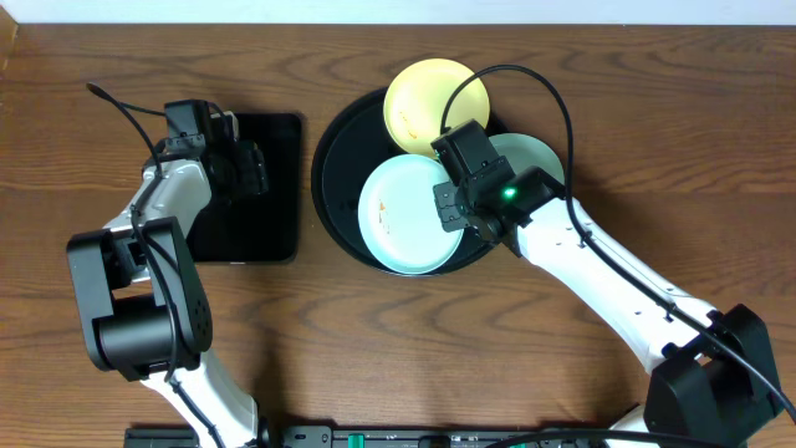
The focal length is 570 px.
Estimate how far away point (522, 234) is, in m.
0.55
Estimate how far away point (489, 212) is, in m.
0.58
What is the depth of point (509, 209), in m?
0.56
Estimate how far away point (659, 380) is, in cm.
42.3
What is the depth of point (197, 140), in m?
0.74
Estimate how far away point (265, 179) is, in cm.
87.9
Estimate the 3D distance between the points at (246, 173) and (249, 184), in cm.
1.7
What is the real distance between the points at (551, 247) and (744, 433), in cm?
21.0
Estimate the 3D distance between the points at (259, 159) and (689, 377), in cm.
67.1
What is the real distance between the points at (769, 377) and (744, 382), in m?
0.02
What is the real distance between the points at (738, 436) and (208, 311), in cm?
46.8
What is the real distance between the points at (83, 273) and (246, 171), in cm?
39.8
